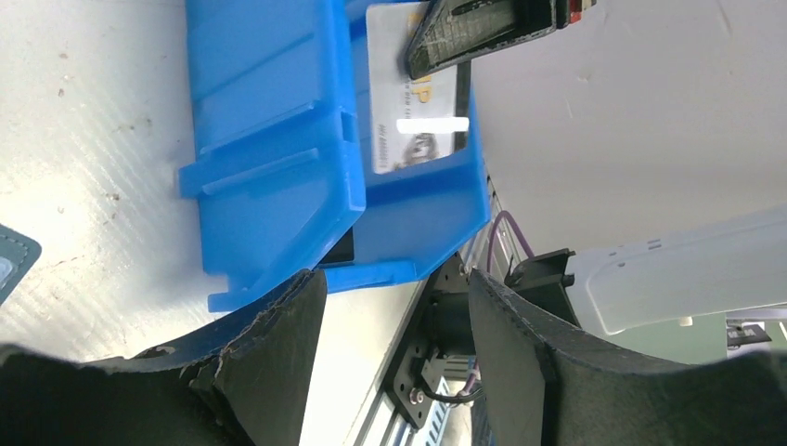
> Which is closer to the gripper's jaws: the grey credit card near <20, 250>, or the blue bin near <282, 181>? Reply in plain English.
It's the blue bin that's closer.
